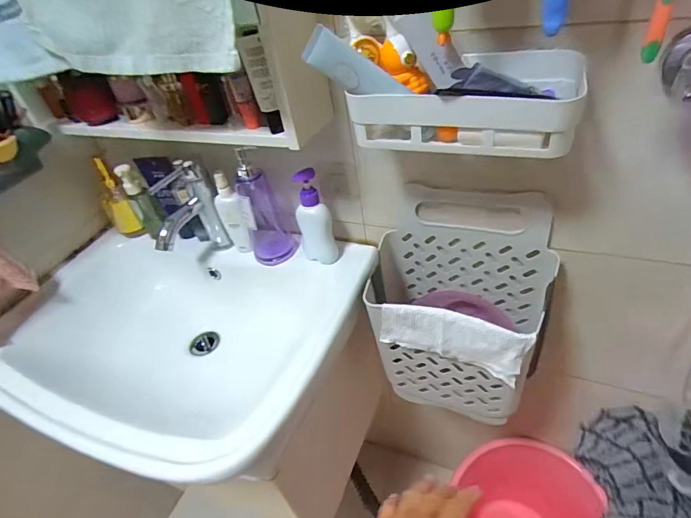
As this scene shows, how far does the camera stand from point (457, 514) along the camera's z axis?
31.2cm

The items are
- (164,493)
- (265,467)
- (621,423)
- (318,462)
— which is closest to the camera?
(621,423)

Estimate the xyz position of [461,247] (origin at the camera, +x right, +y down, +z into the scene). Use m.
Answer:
(0.183, -0.019, 0.635)

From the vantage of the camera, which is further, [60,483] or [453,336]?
[60,483]

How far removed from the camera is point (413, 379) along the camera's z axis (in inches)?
27.11

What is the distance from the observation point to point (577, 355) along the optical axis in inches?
27.43

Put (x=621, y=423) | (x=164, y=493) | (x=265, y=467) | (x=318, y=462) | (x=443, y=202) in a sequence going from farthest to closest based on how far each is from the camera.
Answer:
1. (x=164, y=493)
2. (x=318, y=462)
3. (x=443, y=202)
4. (x=265, y=467)
5. (x=621, y=423)

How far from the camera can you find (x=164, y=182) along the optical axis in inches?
26.97

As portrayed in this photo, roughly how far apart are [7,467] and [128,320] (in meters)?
0.44

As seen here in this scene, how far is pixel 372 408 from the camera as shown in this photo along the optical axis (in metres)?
0.99

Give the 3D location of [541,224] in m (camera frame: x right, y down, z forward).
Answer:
(0.270, -0.047, 0.555)

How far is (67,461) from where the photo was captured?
3.223 ft

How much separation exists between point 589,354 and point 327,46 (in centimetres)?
63.9

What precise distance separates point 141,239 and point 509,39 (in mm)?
757

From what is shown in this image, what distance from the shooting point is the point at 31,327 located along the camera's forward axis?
2.410ft

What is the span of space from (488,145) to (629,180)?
0.22 m

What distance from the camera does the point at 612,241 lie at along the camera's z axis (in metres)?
0.56

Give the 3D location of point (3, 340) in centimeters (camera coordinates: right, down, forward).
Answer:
(-59.6, 14.2, 73.3)

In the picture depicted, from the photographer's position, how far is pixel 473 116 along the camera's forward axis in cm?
40.6

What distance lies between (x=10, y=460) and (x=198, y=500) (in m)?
0.52

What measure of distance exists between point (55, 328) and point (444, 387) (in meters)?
0.68

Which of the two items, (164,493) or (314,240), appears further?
(164,493)

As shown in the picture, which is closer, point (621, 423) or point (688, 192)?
point (621, 423)
